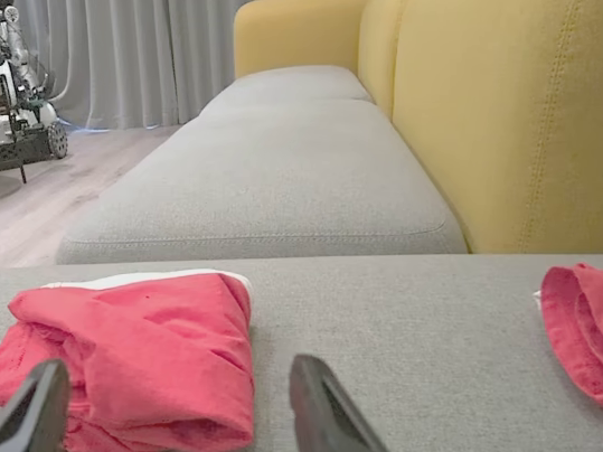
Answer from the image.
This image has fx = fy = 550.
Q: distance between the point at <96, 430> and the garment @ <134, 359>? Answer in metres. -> 0.044 metres
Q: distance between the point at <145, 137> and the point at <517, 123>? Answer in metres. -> 3.252 metres
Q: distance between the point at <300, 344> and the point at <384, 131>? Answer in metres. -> 0.951 metres
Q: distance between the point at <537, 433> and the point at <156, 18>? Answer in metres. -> 4.007 metres
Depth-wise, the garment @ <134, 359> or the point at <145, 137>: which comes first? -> the garment @ <134, 359>
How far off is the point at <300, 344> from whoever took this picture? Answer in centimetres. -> 36.7 centimetres
